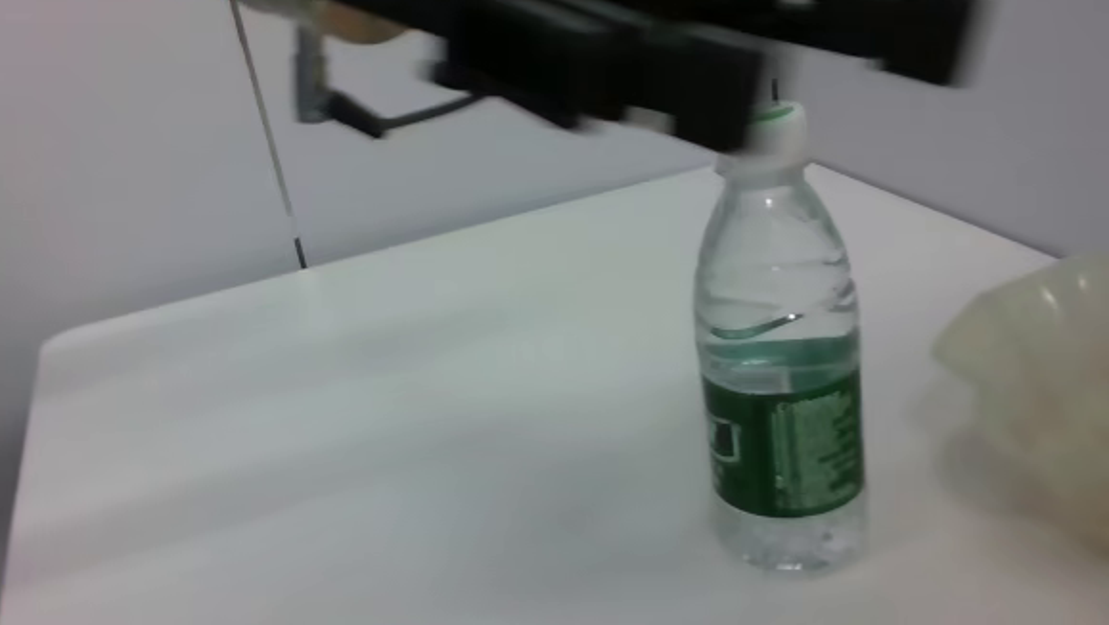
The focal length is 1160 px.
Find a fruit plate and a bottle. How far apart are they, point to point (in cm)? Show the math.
Fruit plate: at (1042, 382), depth: about 51.7 cm
Bottle: at (782, 382), depth: about 42.0 cm
Offset in the image plane: about 13.7 cm
Depth offset = 51.7 - 42.0 = 9.7 cm
Distance = sqrt(offset in the image plane^2 + depth offset^2) = sqrt(13.7^2 + 9.7^2) = 16.8 cm
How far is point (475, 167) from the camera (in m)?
0.916
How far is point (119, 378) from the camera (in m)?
0.743
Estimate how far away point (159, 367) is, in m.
0.750
